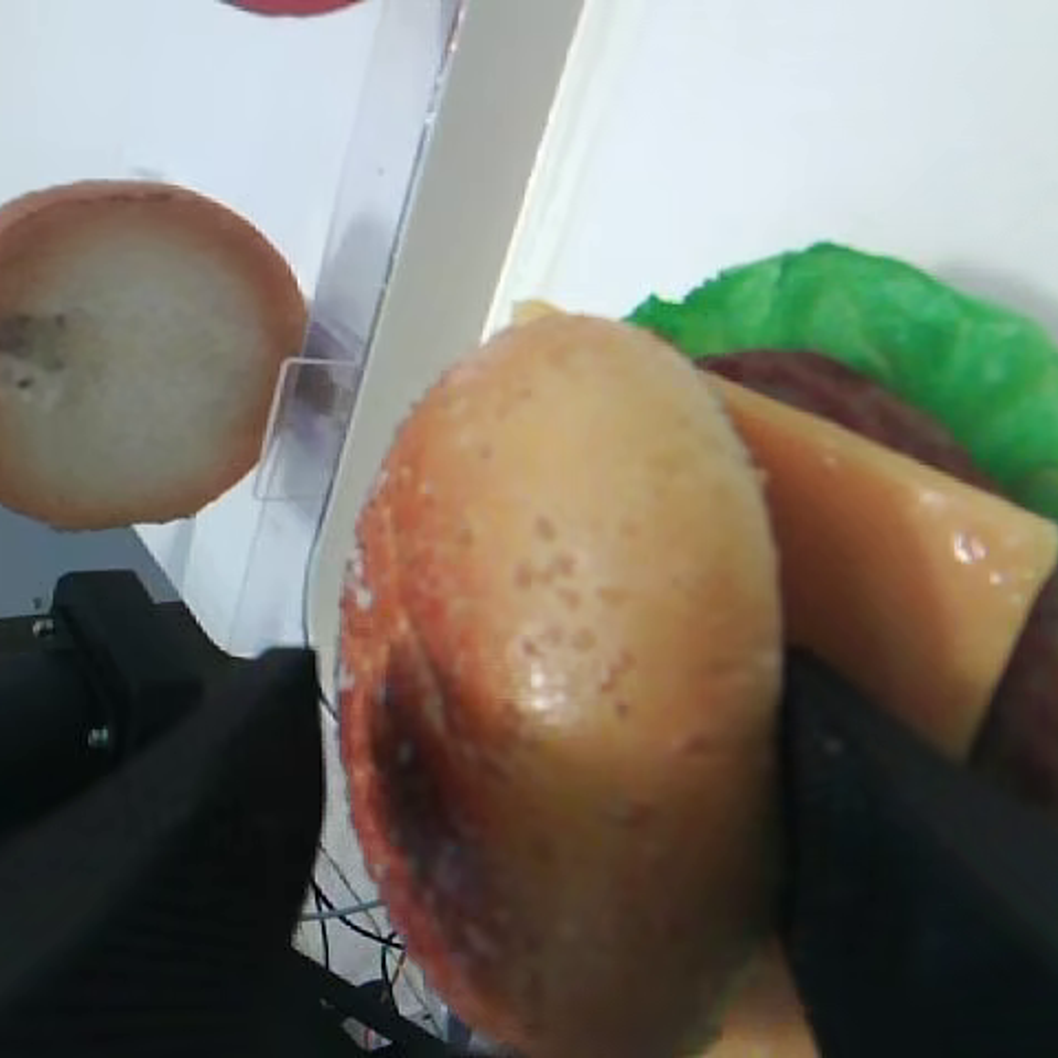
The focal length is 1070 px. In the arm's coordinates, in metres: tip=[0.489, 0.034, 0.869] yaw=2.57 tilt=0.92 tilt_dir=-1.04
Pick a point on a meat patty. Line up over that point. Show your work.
Meat patty: at (1048, 739)
Spot straight below the gripper: (534, 716)
Error right in the picture ≈ 0.037 m
Error up in the picture ≈ -0.002 m
Picture right, in the arm's axes = (cos(yaw), sin(yaw)) = (cos(2.57), sin(2.57)) = (-0.841, 0.541)
Picture up, in the arm's axes = (-sin(yaw), cos(yaw)) = (-0.541, -0.841)
Move = error right * picture right + error up * picture up = 0.037 * (-0.841, 0.541) + (-0.002) * (-0.541, -0.841) = (-0.030, 0.022) m
Goal = tip + move = (0.489, 0.034) + (-0.030, 0.022) = (0.459, 0.056) m
Length of the move = sqrt((-0.030)^2 + 0.022^2) = 0.037 m
Lined up before the move (within 0.02 m)? 0.037 >= 0.02, so no
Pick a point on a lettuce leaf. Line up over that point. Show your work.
Lettuce leaf: at (968, 362)
Spot straight below the gripper: (534, 716)
Error right in the picture ≈ 0.018 m
Error up in the picture ≈ 0.044 m
Picture right, in the arm's axes = (cos(yaw), sin(yaw)) = (cos(2.57), sin(2.57)) = (-0.841, 0.541)
Picture up, in the arm's axes = (-sin(yaw), cos(yaw)) = (-0.541, -0.841)
Move = error right * picture right + error up * picture up = 0.018 * (-0.841, 0.541) + 0.044 * (-0.541, -0.841) = (-0.039, -0.027) m
Goal = tip + move = (0.489, 0.034) + (-0.039, -0.027) = (0.450, 0.007) m
Length of the move = sqrt((-0.039)^2 + (-0.027)^2) = 0.047 m
Lined up before the move (within 0.02 m)? 0.047 >= 0.02, so no
